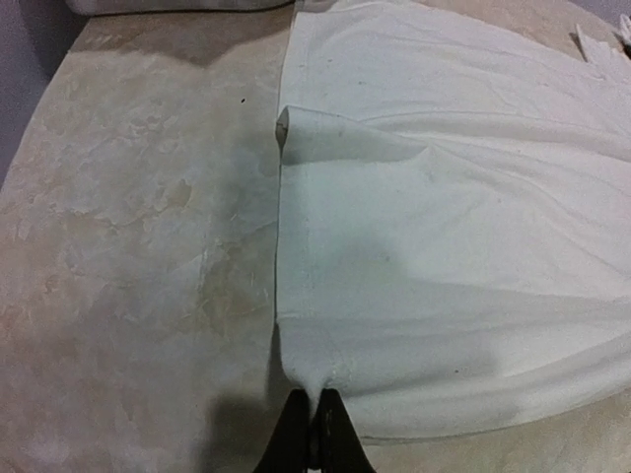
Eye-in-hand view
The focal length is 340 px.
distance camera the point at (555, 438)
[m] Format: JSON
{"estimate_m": 0.164}

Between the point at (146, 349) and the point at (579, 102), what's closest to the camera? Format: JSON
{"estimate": "point at (146, 349)"}

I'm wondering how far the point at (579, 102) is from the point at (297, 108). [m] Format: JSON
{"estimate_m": 0.320}

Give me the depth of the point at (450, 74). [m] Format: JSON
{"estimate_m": 0.263}

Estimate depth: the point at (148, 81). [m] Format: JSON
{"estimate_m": 0.241}

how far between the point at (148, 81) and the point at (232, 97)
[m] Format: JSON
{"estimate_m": 0.081}

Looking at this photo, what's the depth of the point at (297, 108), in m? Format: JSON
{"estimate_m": 0.226}

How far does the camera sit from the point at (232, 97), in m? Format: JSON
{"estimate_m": 0.238}

